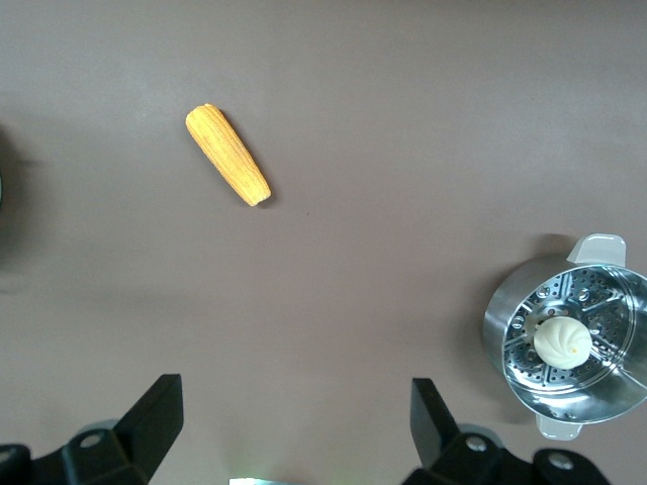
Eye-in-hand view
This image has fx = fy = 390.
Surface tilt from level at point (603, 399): 85°
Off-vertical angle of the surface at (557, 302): 89°
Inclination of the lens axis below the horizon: 79°
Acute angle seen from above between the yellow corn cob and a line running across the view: 53°
